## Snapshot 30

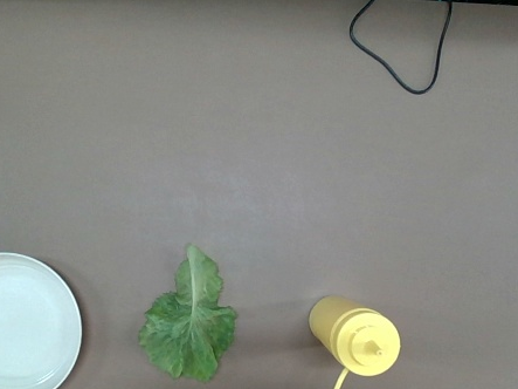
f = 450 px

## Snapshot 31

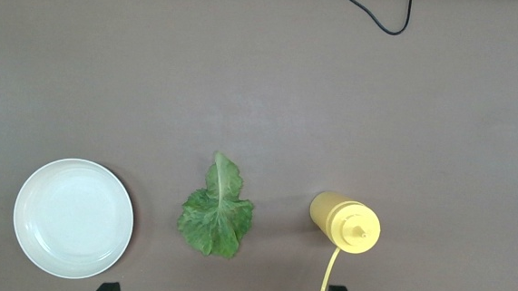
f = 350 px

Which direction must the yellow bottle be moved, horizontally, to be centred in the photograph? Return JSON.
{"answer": "left"}
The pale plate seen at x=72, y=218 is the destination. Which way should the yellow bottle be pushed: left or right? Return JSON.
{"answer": "left"}
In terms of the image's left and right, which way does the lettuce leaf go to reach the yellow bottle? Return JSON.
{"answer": "right"}
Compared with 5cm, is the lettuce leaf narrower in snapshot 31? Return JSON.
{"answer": false}
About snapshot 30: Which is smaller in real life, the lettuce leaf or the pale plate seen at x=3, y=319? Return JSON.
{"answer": "lettuce leaf"}
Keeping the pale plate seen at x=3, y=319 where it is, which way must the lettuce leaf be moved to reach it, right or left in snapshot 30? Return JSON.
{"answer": "left"}
